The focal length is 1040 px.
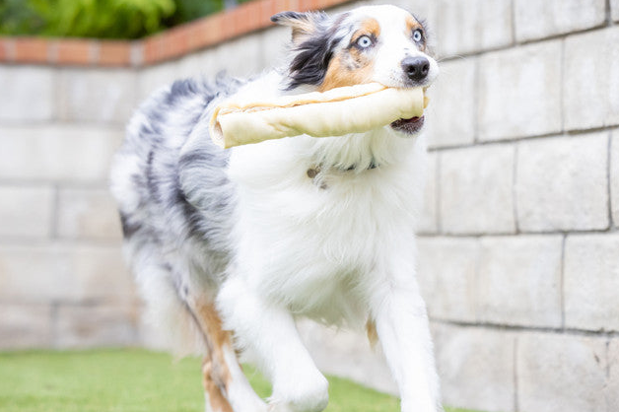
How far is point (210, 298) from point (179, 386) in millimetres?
1469

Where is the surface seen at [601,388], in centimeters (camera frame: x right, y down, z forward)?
(125, 78, 439)

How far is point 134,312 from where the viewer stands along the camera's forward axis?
8.34 m

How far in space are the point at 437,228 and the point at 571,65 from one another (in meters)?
1.27

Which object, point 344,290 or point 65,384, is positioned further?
point 65,384

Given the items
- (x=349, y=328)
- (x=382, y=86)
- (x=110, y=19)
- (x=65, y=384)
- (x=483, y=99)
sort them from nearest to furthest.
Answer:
(x=382, y=86) < (x=349, y=328) < (x=483, y=99) < (x=65, y=384) < (x=110, y=19)

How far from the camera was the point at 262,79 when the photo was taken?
433 cm

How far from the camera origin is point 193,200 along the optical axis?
4467mm

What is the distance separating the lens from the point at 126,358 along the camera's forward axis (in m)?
7.63

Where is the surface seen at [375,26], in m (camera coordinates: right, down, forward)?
(0.23, -0.63, 3.67)

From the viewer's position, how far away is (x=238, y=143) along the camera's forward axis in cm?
374

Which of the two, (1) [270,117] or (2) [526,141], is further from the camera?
(2) [526,141]

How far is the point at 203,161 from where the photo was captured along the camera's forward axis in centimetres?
438

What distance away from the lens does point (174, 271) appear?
4982mm

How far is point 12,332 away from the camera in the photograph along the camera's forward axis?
8095 mm

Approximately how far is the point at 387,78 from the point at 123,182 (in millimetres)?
2106

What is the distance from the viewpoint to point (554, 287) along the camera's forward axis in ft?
15.3

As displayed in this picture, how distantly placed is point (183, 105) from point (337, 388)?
198cm

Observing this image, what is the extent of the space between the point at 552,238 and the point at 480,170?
0.63m

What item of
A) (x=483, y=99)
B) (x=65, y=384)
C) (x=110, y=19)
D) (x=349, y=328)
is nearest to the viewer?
(x=349, y=328)

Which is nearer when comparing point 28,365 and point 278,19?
point 278,19

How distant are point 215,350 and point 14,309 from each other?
387cm

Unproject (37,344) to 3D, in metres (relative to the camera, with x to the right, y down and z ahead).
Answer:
(-2.12, 1.08, 8.15)
